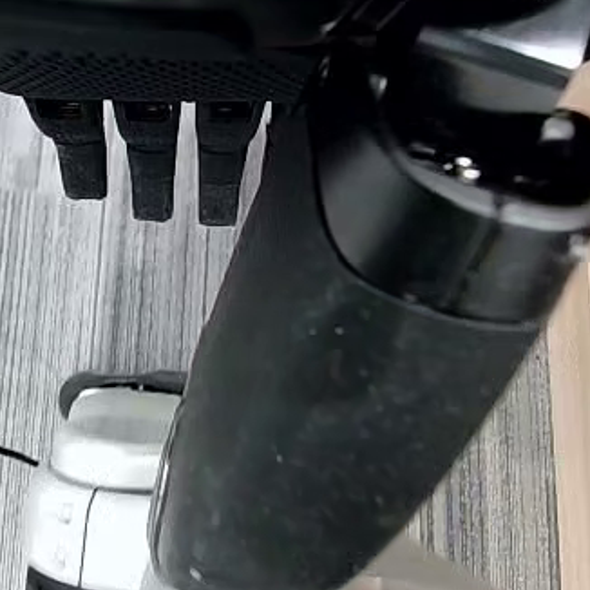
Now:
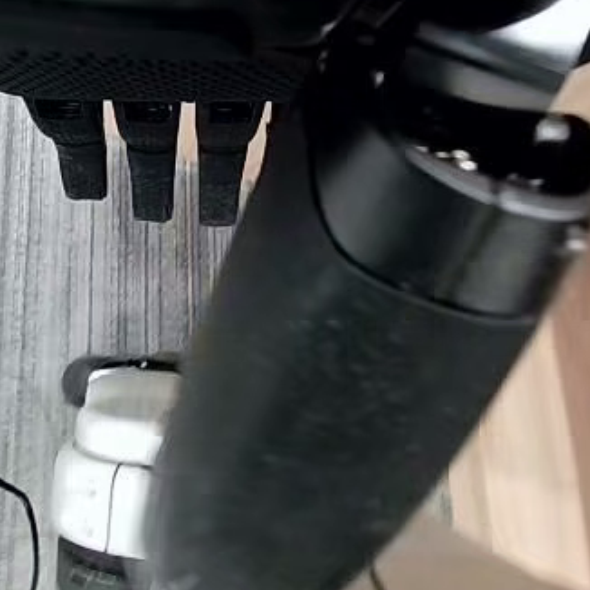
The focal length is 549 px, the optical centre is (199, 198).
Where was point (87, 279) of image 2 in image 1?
[199, 243]
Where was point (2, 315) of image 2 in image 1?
[117, 274]
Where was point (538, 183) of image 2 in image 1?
on the gripper
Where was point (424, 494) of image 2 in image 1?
on the gripper
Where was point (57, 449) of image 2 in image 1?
hidden
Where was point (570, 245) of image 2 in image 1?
on the gripper
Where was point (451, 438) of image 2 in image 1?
on the gripper
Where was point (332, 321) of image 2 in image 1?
on the gripper
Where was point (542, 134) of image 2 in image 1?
on the gripper
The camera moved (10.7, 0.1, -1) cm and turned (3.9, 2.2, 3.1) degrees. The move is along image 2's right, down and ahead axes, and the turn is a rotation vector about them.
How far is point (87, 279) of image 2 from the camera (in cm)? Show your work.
Same point in image 1: (199, 243)
Lens distortion: small
Without the rotation = (199, 243) rotated by (-3.9, -2.2, -3.1) degrees = (181, 281)
Disparity in x = 181 - 87 = 94 px
Pixels from centre = 181 - 199 = -18 px
Depth = (focal length * move right - pixels from centre * move ahead) / disparity = (549 * 10.7 - (-18) * (-1)) / 94 = (5874.3 - 18) / 94 = 5856.3 / 94 = 62.3 cm
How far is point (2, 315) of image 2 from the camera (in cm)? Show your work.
Same point in image 1: (117, 274)
Lens distortion: small
Without the rotation = (117, 274) rotated by (-3.9, -2.2, -3.1) degrees = (100, 318)
Disparity in x = 100 - 2 = 98 px
Pixels from centre = 100 - 199 = -99 px
Depth = (focal length * move right - pixels from centre * move ahead) / disparity = (549 * 10.7 - (-99) * (-1)) / 98 = (5874.3 - 99) / 98 = 5775.3 / 98 = 58.9 cm
